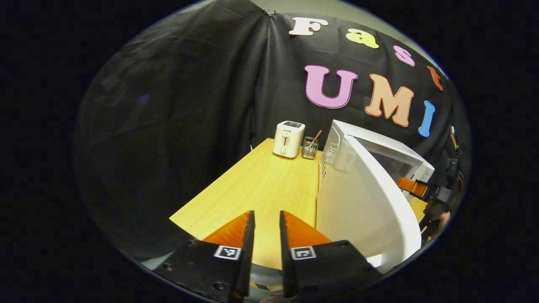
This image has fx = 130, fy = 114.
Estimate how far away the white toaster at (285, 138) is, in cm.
59.9
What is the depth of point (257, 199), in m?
0.364
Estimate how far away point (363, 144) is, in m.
0.281
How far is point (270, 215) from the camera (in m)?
0.315
